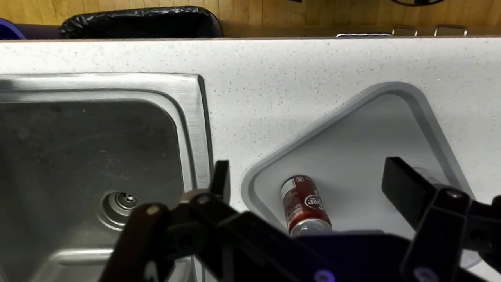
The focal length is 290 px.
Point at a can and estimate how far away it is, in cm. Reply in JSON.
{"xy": [307, 217], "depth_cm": 36.2}
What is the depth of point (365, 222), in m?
0.497
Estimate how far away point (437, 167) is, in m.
0.456
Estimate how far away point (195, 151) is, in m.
0.432
